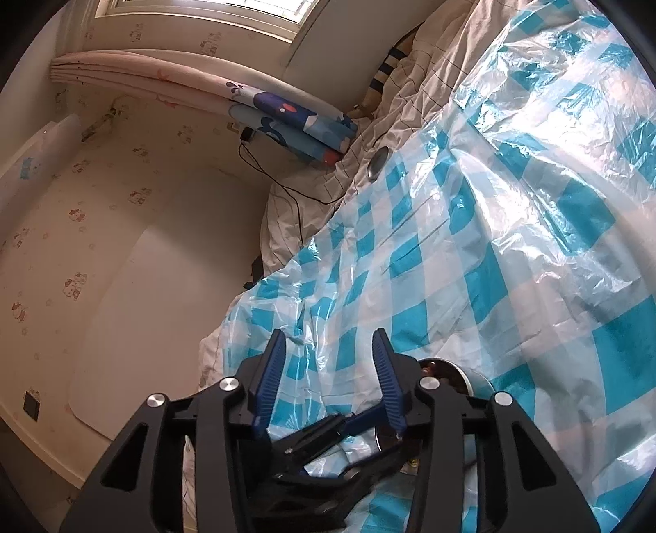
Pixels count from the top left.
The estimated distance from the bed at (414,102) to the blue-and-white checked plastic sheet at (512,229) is 51.4 centimeters.
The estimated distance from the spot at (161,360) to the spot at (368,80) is 124.2 centimeters.
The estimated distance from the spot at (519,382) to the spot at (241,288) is 96.6 centimeters.
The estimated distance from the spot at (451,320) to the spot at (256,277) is 83.1 centimeters.
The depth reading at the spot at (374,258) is 42.6 centimeters.
